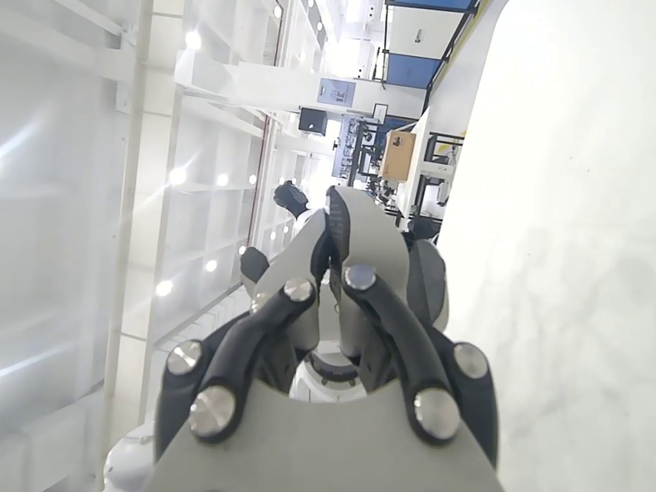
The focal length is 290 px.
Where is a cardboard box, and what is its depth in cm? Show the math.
Position in the image: (395, 165)
Endpoints: (392, 180), (402, 130)
Size in the image = sqrt((402 - 392)^2 + (180 - 130)^2) = 51 px
True size ≈ 28.1 cm
Depth = focal length * true size / size in the image = 290 * 28.1 / 51 = 159.8 cm
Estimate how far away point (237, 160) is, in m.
4.932
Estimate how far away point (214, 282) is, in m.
5.019
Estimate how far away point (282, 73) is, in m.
4.289
